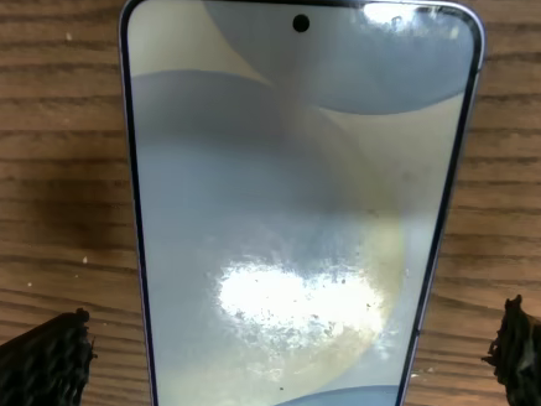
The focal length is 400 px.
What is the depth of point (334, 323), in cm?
11.7
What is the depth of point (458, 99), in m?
0.093
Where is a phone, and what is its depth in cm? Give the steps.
Position in the image: (300, 93)
Edges: (134, 203), (447, 203)
Span in pixels = 447 - 134 = 313 px
Real span ≈ 8.1 cm
Distance from the camera = focal length × real span / span in pixels = 400 × 8.1 / 313 = 10.4 cm
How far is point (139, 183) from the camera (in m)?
0.103
